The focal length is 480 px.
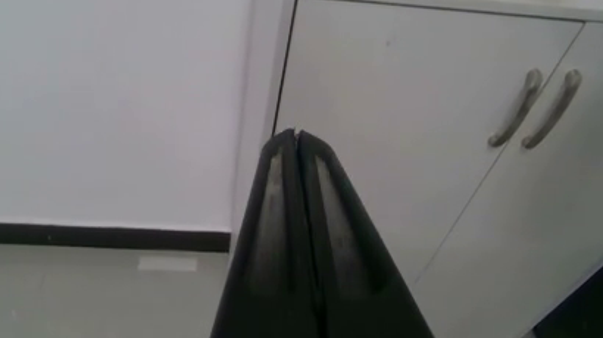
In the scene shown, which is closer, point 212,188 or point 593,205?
point 593,205

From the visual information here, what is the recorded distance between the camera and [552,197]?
525 mm

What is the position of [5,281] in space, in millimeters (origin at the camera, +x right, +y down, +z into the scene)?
(-524, 199, 798)

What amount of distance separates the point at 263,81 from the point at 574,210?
14.77 inches

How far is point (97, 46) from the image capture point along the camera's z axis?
599 millimetres

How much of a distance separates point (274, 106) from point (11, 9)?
0.398 metres

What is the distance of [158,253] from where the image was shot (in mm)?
896

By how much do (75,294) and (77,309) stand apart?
28 mm

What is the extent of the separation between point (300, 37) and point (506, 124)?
0.210 m

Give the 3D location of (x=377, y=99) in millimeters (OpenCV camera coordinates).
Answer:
(59, -57, 398)

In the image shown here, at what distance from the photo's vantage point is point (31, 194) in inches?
30.19

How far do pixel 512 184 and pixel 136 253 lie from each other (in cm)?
66.7

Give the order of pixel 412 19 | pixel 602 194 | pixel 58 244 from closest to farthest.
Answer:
pixel 412 19
pixel 602 194
pixel 58 244

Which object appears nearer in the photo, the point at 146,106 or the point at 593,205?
the point at 593,205

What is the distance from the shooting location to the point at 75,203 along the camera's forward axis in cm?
79.3

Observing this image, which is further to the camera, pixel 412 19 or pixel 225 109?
pixel 225 109

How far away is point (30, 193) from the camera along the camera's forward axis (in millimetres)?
764

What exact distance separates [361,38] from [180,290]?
2.155 feet

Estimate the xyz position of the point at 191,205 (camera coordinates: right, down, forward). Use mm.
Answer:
(-195, 63, 830)

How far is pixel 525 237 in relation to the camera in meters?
0.575

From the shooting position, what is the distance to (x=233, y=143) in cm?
73.4

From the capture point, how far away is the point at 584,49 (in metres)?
0.395

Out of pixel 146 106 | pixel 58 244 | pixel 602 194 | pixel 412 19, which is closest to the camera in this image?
pixel 412 19
